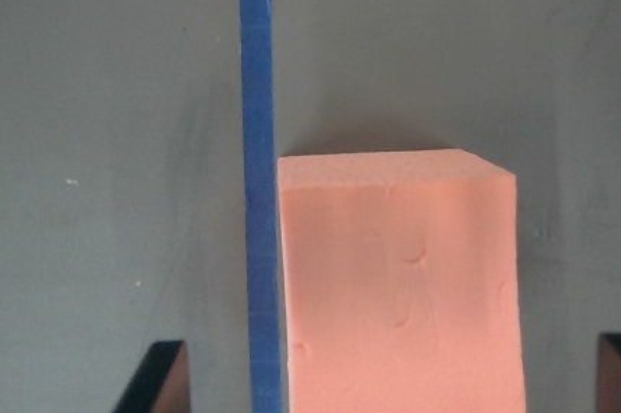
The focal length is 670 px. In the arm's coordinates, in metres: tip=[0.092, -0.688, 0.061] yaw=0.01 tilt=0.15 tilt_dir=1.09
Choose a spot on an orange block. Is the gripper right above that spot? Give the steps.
Orange block: at (403, 335)
Going straight down, the gripper lands at: (387, 352)
Offset right in the image ~ 0.004 m
Offset up in the image ~ 0.004 m
Image right, in the arm's axes = (cos(yaw), sin(yaw)) = (cos(0.01), sin(0.01)) = (1.000, 0.010)
Image up, in the arm's axes = (-sin(yaw), cos(yaw)) = (-0.010, 1.000)
Move = offset right * image right + offset up * image up = 0.004 * (1.000, 0.010) + 0.004 * (-0.010, 1.000) = (0.004, 0.004) m
Target = tip + move = (0.092, -0.688) + (0.004, 0.004) = (0.096, -0.684) m
Distance to move = sqrt(0.004**2 + 0.004**2) = 0.006 m
Lined up (within 0.02 m)? 0.006 < 0.02, so yes
